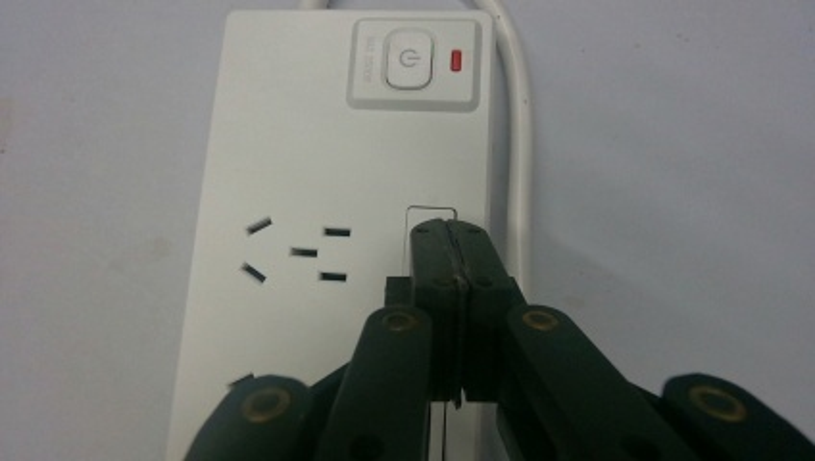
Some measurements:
The power button seen at (408,60) lies at a distance from the socket seen at (296,252) of about 6.5 cm.
For the power button, the width is 1.4 cm.
The estimated depth of the power button from the camera is 12.2 cm.
